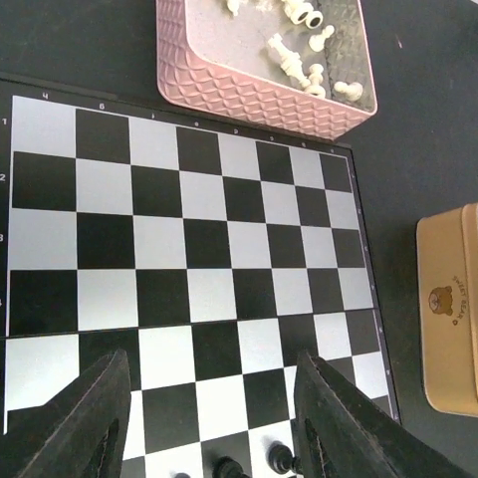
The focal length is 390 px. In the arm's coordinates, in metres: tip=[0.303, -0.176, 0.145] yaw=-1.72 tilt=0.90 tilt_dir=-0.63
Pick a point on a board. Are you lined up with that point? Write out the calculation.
Board: pixel (190, 239)
Spot straight below the gripper: (95, 371)
Gap right in the picture ~ 0.049 m
Gap up in the picture ~ 0.077 m
Picture right, in the arm's axes = (cos(yaw), sin(yaw)) = (cos(-1.72), sin(-1.72)) = (-0.149, -0.989)
Picture up, in the arm's axes = (-sin(yaw), cos(yaw)) = (0.989, -0.149)
Move = gap right * picture right + gap up * picture up = 0.049 * (-0.149, -0.989) + 0.077 * (0.989, -0.149) = (0.069, -0.060) m
Goal = tip + move = (0.303, -0.176) + (0.069, -0.060) = (0.372, -0.236) m
Distance to move = sqrt(0.069**2 + (-0.060)**2) = 0.091 m
Lined up (within 0.02 m)? 0.091 >= 0.02, so no
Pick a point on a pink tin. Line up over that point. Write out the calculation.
Pink tin: pixel (240, 95)
Spot straight below the gripper: (95, 371)
Gap right in the picture ~ 0.076 m
Gap up in the picture ~ 0.183 m
Picture right, in the arm's axes = (cos(yaw), sin(yaw)) = (cos(-1.72), sin(-1.72)) = (-0.149, -0.989)
Picture up, in the arm's axes = (-sin(yaw), cos(yaw)) = (0.989, -0.149)
Move = gap right * picture right + gap up * picture up = 0.076 * (-0.149, -0.989) + 0.183 * (0.989, -0.149) = (0.170, -0.102) m
Goal = tip + move = (0.303, -0.176) + (0.170, -0.102) = (0.473, -0.278) m
Distance to move = sqrt(0.170**2 + (-0.102)**2) = 0.198 m
Lined up to begin with (within 0.02 m)? 0.198 >= 0.02, so no
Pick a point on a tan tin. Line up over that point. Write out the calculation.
Tan tin: pixel (454, 329)
Spot straight below the gripper: (95, 371)
Gap right in the picture ~ 0.286 m
Gap up in the picture ~ 0.035 m
Picture right, in the arm's axes = (cos(yaw), sin(yaw)) = (cos(-1.72), sin(-1.72)) = (-0.149, -0.989)
Picture up, in the arm's axes = (-sin(yaw), cos(yaw)) = (0.989, -0.149)
Move = gap right * picture right + gap up * picture up = 0.286 * (-0.149, -0.989) + 0.035 * (0.989, -0.149) = (-0.008, -0.288) m
Goal = tip + move = (0.303, -0.176) + (-0.008, -0.288) = (0.295, -0.464) m
Distance to move = sqrt((-0.008)**2 + (-0.288)**2) = 0.288 m
Lined up to begin with (within 0.02 m)? 0.288 >= 0.02, so no
